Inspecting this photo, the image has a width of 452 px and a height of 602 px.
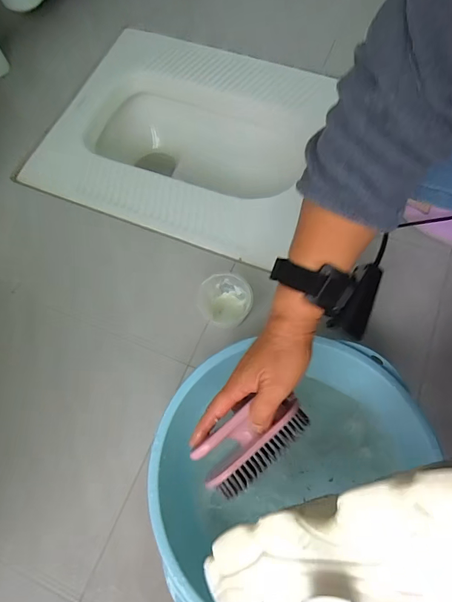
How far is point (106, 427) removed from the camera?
1.645 feet

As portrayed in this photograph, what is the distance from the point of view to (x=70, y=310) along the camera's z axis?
1.907ft

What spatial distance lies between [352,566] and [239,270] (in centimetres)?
41.1

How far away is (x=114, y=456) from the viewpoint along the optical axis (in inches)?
19.38

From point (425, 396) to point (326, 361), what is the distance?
16.4cm

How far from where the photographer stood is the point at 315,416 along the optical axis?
1.585ft

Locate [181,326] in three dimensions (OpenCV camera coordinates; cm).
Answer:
(-6.5, 3.8, 55.8)

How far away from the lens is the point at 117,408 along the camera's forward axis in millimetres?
511

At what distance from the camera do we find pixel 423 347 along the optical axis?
53.6 centimetres

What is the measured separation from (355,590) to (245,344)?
255 millimetres

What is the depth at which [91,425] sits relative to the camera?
1.640 feet

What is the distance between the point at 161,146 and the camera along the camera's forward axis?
0.838 meters

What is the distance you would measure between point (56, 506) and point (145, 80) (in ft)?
2.532

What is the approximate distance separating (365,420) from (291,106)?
22.97 inches

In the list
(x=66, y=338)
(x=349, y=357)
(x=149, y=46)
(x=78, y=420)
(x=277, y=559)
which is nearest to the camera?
(x=277, y=559)

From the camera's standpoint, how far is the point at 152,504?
0.386m

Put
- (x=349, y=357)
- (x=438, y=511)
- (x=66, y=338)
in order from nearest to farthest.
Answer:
(x=438, y=511)
(x=349, y=357)
(x=66, y=338)

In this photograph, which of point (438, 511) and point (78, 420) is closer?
point (438, 511)

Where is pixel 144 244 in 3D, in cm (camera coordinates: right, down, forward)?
(-13.1, -9.0, 61.5)

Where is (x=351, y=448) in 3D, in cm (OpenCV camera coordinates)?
(15.4, 18.2, 47.2)

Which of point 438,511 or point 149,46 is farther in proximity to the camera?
point 149,46

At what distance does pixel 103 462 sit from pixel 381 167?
0.459 metres

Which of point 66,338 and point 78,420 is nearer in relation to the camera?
point 78,420
